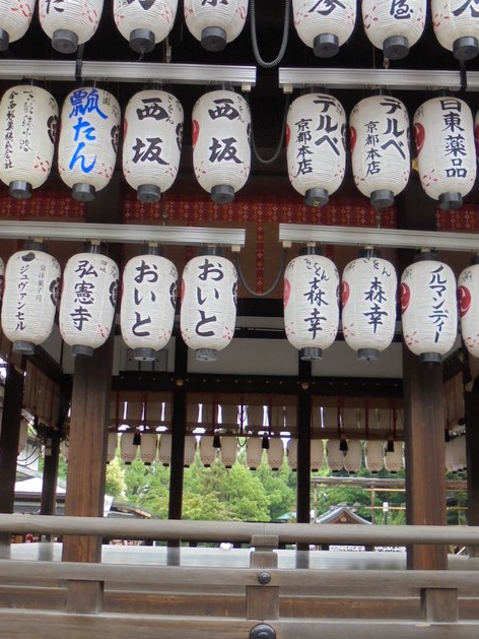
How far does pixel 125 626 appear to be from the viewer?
4020 millimetres

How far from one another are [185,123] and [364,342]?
255 centimetres

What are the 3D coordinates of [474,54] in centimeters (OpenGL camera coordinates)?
(147, 165, -448)

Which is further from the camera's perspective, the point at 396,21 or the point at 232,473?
the point at 232,473

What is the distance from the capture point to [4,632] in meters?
4.02

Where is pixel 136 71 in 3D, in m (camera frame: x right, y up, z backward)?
(-0.68, 1.64, -4.76)

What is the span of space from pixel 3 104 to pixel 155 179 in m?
1.20

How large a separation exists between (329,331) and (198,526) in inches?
63.7

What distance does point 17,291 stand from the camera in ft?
15.8

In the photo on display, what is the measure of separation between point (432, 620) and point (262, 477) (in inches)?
1687

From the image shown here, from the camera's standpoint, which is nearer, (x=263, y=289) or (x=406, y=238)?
(x=406, y=238)

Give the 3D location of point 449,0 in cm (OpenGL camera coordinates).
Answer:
(130, 197, -446)

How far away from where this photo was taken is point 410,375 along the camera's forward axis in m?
5.04

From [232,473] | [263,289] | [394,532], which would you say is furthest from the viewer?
[232,473]

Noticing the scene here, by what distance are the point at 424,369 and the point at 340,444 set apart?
7.13m

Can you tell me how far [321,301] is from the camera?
486 cm

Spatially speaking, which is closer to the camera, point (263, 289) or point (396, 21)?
point (396, 21)

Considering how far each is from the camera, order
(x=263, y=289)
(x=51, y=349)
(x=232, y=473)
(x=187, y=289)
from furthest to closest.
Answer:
(x=232, y=473) > (x=51, y=349) > (x=263, y=289) > (x=187, y=289)

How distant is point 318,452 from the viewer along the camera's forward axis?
40.6 feet

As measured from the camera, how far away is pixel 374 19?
4.44 m

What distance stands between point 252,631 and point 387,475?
2927 centimetres

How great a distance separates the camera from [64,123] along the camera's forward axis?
483cm

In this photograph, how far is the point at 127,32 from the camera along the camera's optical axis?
174 inches
